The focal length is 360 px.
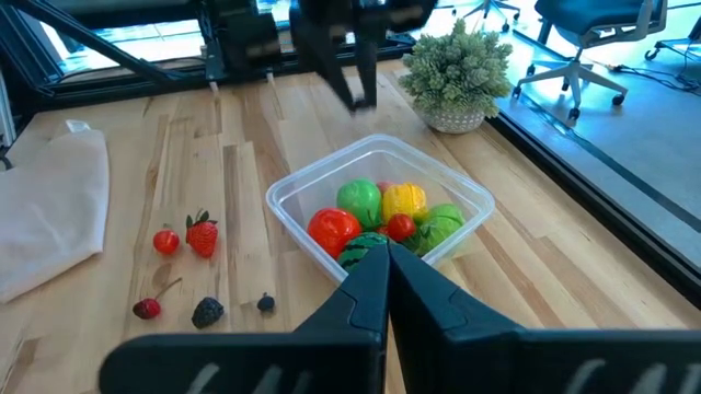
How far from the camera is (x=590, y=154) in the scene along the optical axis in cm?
209.0

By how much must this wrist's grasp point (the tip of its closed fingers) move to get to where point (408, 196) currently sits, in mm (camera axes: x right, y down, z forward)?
(44, -21, 260)

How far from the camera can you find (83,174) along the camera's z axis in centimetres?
47.2

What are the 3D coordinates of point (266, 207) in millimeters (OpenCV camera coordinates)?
(-107, 10, 434)

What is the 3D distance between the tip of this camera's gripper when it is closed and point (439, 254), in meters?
0.193

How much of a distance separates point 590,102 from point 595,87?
299 millimetres

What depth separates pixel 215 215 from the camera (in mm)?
426

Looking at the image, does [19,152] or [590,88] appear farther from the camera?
[590,88]

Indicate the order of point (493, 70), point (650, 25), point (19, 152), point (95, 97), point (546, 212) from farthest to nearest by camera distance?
point (650, 25)
point (95, 97)
point (19, 152)
point (493, 70)
point (546, 212)

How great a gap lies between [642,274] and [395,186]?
258 millimetres

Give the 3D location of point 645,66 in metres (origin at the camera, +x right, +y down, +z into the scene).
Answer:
(2.428, -1.110, 2.949)

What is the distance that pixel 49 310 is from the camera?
0.336 m

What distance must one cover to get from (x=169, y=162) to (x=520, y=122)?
1.699 feet

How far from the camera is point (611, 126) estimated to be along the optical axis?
230.9cm

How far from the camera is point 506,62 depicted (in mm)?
470

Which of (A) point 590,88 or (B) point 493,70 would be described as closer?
(B) point 493,70

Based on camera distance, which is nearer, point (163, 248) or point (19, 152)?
point (163, 248)

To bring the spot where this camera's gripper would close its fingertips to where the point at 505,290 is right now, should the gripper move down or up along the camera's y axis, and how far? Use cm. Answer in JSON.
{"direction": "down", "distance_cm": 6.9}

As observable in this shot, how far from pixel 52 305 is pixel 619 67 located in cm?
383.8

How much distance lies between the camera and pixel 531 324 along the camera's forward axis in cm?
31.5

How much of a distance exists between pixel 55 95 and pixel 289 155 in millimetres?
491

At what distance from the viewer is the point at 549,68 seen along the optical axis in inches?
111.58

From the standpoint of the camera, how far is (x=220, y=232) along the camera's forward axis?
1.328 feet

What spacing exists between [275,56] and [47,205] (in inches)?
13.90

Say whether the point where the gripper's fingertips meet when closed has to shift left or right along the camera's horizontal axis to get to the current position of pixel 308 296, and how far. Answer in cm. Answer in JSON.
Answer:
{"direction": "left", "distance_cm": 5.5}

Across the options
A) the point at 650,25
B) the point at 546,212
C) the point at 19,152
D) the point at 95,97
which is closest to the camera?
the point at 546,212

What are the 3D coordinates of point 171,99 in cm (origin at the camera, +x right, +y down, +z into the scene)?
(-33.9, -18.5, 65.5)
